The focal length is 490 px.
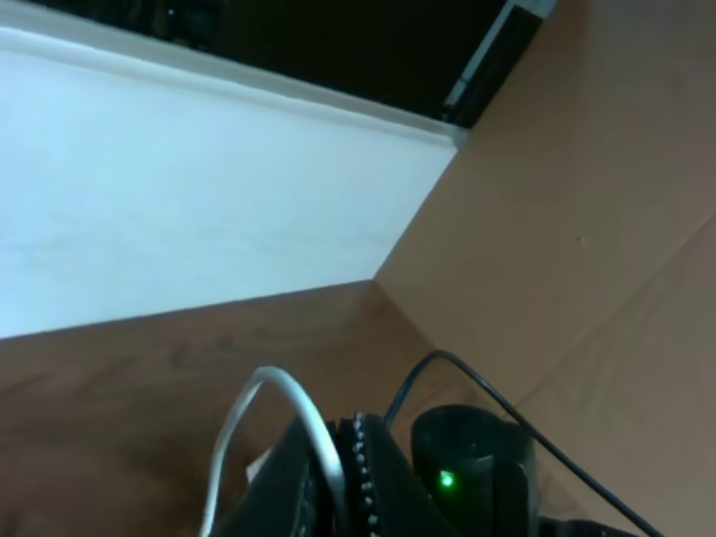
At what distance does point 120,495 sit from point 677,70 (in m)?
0.927

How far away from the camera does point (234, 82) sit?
1.788 ft

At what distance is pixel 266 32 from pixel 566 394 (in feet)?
2.550

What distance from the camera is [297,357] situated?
0.810 meters

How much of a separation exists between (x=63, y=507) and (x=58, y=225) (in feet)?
0.949

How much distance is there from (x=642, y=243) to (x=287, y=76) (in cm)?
60.7

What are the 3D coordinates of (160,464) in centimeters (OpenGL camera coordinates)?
(-22.9, -22.7, -54.7)

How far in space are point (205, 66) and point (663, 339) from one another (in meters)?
0.780

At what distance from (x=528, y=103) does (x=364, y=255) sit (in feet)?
1.411

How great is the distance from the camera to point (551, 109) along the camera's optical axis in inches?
33.63

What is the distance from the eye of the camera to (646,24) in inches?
29.34

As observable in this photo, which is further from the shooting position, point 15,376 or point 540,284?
point 540,284

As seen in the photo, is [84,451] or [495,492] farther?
[84,451]

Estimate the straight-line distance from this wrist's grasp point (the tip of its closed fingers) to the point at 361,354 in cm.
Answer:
82.4

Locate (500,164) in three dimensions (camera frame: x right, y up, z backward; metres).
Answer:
(0.267, 0.195, -0.926)

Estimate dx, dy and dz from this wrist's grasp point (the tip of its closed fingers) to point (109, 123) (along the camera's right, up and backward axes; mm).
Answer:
(-243, 179, -376)

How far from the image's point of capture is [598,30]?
78.8 cm

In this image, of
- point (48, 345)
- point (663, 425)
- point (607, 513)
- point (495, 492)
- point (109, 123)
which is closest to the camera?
point (495, 492)

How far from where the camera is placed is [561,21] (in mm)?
823

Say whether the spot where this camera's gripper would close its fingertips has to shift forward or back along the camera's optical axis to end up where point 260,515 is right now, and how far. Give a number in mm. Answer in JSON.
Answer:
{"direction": "back", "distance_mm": 37}

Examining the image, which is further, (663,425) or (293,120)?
(663,425)

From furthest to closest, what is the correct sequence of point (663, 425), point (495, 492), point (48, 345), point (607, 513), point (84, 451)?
point (607, 513)
point (663, 425)
point (48, 345)
point (84, 451)
point (495, 492)

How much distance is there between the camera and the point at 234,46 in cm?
56.9

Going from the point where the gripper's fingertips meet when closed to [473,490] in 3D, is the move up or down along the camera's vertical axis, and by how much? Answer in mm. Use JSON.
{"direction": "down", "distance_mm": 84}

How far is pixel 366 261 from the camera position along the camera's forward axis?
1.070 metres

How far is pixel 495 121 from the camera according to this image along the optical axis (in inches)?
36.36

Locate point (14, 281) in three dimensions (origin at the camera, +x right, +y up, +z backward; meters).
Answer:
(-0.383, -0.014, -0.518)
